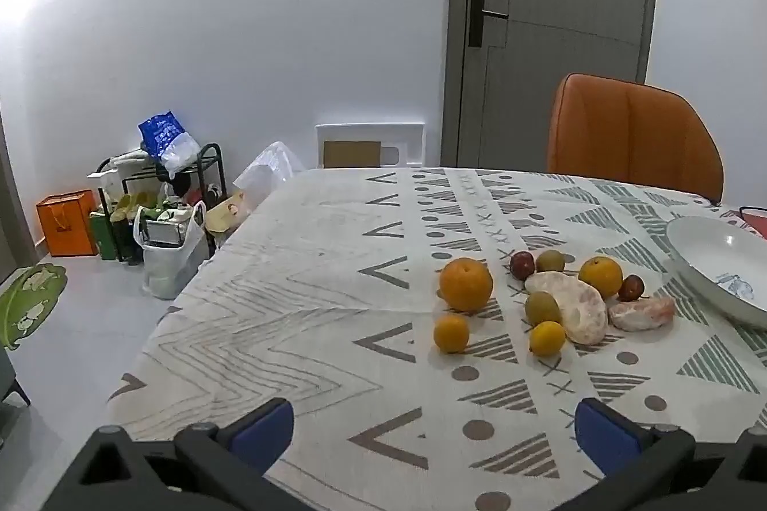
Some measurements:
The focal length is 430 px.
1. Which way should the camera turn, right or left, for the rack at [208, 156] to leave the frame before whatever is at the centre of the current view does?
right
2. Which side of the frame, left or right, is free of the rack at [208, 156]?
right
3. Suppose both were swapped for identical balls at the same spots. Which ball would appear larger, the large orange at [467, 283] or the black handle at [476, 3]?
the large orange
